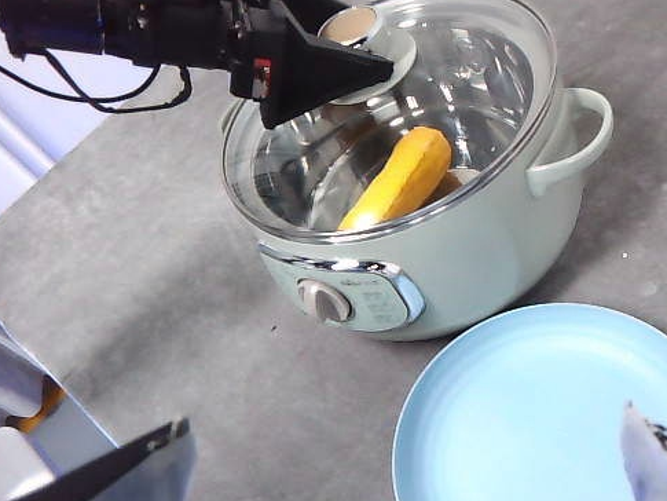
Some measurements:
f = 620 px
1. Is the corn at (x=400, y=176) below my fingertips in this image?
no
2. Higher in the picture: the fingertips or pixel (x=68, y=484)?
the fingertips
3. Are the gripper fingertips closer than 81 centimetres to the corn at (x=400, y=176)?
yes
